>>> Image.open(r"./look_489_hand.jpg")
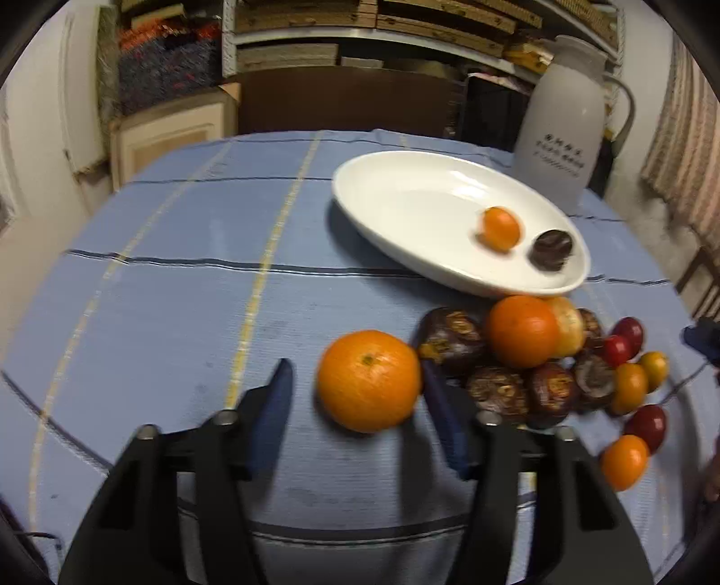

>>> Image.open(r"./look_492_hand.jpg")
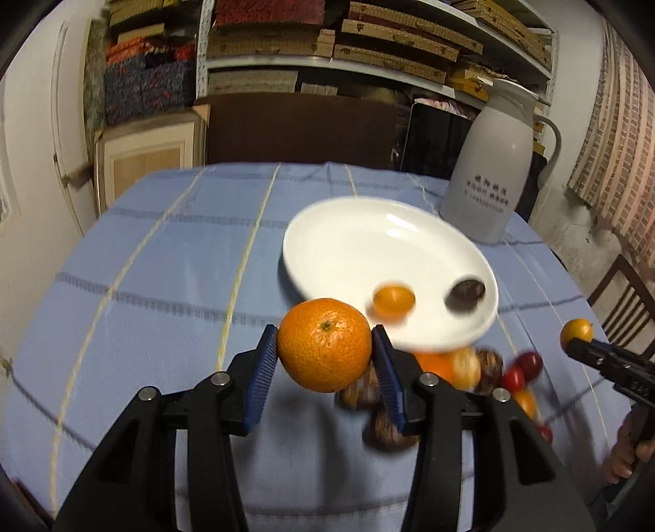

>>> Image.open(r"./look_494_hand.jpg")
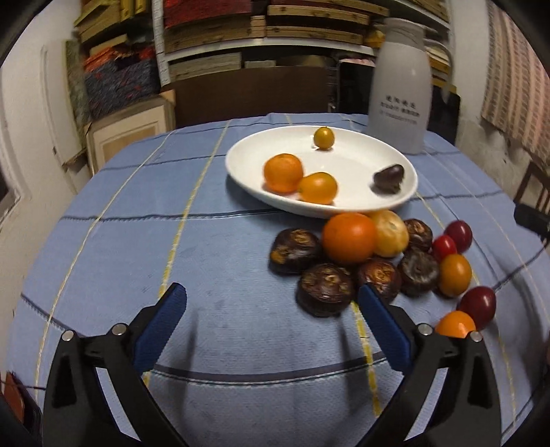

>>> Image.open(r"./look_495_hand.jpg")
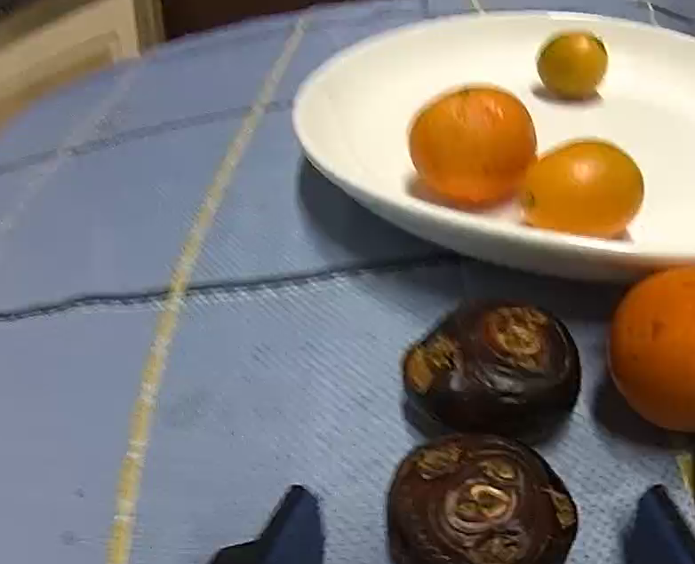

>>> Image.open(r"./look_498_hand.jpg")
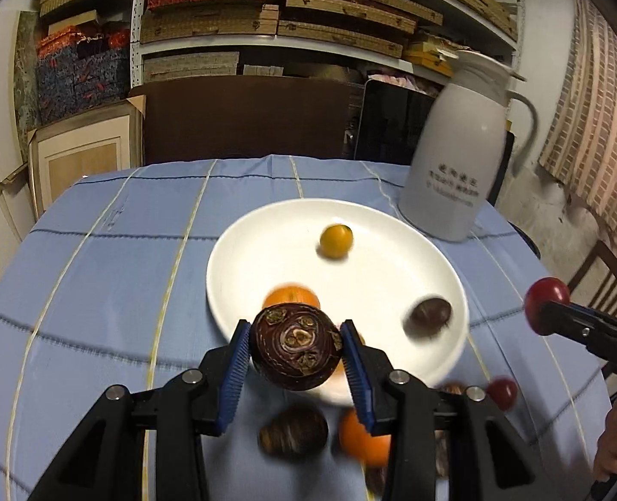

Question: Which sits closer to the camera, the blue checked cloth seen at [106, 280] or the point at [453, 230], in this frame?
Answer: Of the blue checked cloth seen at [106, 280] and the point at [453, 230], the lower depth value goes to the blue checked cloth seen at [106, 280].

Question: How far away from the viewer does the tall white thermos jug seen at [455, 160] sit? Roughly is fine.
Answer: The tall white thermos jug seen at [455, 160] is at a depth of 0.31 metres.

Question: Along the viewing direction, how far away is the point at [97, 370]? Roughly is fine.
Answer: From the viewpoint of this photo, the point at [97, 370] is 0.15 metres away.

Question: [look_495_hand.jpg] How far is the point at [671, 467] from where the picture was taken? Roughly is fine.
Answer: The distance from the camera to the point at [671, 467] comes out to 0.12 metres.

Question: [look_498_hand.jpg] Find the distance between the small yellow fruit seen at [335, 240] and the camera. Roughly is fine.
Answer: Measured from the camera, the small yellow fruit seen at [335, 240] is 0.28 metres away.

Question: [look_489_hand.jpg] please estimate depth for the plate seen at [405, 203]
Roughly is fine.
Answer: The plate seen at [405, 203] has a depth from the camera of 0.27 metres.

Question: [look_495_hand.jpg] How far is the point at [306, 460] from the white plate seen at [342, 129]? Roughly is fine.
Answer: Taking depth into account, the point at [306, 460] and the white plate seen at [342, 129] are 0.15 metres apart.

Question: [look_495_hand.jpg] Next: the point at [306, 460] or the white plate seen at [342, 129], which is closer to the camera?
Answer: Of the white plate seen at [342, 129] and the point at [306, 460], the one nearer the lens is the point at [306, 460].

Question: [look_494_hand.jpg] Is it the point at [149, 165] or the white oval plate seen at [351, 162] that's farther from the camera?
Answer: Seen from the camera, of the point at [149, 165] and the white oval plate seen at [351, 162] the further one is the point at [149, 165].

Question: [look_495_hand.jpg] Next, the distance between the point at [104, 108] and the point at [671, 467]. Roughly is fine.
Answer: Measured in 3D, the distance from the point at [104, 108] to the point at [671, 467] is 0.45 metres.

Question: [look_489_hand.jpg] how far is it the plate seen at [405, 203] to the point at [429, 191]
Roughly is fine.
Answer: The distance separating the plate seen at [405, 203] and the point at [429, 191] is roughly 0.05 metres.

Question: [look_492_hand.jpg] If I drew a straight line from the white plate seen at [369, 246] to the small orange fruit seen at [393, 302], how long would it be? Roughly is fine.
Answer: The distance separating the white plate seen at [369, 246] and the small orange fruit seen at [393, 302] is roughly 0.13 metres.

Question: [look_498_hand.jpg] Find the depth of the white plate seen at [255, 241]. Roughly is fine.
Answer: The z-distance from the camera to the white plate seen at [255, 241] is 0.28 metres.

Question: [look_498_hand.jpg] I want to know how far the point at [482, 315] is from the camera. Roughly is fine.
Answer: The distance from the camera to the point at [482, 315] comes out to 0.27 metres.

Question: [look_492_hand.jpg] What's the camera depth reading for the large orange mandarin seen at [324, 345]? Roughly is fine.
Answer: Relative to the camera, the large orange mandarin seen at [324, 345] sits at a depth of 0.10 metres.

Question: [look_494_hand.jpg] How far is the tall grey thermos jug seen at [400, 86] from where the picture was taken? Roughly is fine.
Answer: From the lens, the tall grey thermos jug seen at [400, 86] is about 0.28 metres away.

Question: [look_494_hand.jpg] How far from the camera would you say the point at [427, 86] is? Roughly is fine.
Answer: The distance from the camera to the point at [427, 86] is 0.26 metres.

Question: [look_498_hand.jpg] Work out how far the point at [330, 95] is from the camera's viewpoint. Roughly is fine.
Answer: The picture puts the point at [330, 95] at a depth of 0.94 metres.

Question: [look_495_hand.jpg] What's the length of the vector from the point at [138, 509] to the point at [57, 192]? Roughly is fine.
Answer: The actual distance between the point at [138, 509] and the point at [57, 192] is close to 0.24 metres.

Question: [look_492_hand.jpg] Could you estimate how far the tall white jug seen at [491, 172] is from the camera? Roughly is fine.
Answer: The tall white jug seen at [491, 172] sits 0.32 metres from the camera.

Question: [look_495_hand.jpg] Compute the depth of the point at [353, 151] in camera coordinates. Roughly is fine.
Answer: The distance from the camera to the point at [353, 151] comes out to 0.23 metres.

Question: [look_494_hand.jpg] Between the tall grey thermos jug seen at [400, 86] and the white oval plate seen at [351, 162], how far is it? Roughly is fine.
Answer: The segment joining the white oval plate seen at [351, 162] and the tall grey thermos jug seen at [400, 86] has a length of 0.20 metres.

